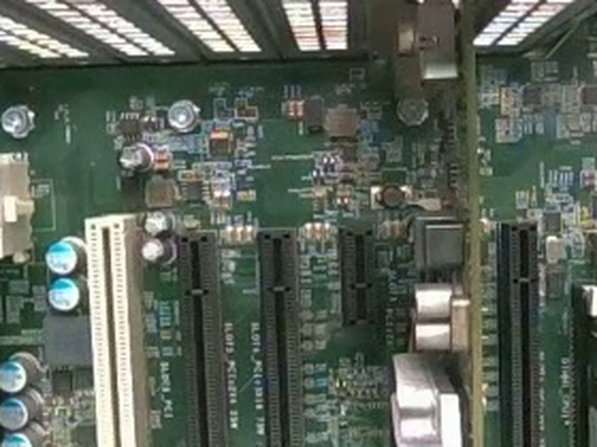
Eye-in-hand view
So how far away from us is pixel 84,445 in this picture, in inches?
9 in
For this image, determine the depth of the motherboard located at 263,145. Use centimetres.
22 cm
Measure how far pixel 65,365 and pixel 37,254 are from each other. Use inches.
1 in
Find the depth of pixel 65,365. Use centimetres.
22 cm
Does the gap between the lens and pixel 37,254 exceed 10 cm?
yep
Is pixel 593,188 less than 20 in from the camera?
yep
